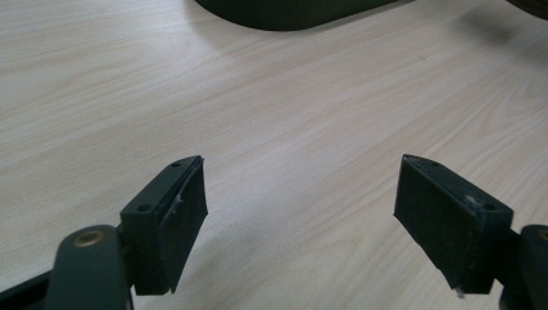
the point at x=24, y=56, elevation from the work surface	0 mm
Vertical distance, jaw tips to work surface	44 mm
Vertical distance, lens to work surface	141 mm
